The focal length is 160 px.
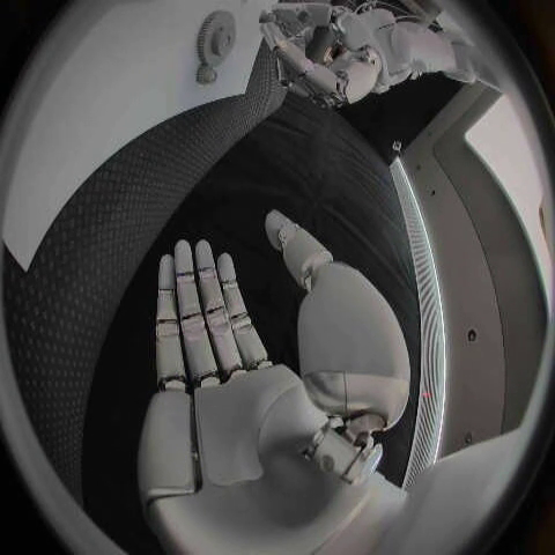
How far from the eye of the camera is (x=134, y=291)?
183 millimetres

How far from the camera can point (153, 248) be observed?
0.692 ft

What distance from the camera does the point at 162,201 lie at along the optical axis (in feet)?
0.61

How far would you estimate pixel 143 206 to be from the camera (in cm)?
14.9

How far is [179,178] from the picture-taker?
0.665ft

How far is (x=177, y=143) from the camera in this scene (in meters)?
0.15

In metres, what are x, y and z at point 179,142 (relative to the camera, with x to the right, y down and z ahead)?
(-0.125, -0.144, 0.157)

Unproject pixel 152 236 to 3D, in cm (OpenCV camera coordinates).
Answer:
(-18.9, -5.0, 19.6)

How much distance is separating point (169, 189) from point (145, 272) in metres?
0.11

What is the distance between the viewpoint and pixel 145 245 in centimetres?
18.7

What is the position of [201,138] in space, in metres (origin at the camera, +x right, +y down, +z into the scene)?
(-0.117, -0.182, 0.201)

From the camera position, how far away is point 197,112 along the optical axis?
0.499ft

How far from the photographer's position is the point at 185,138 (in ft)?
0.53
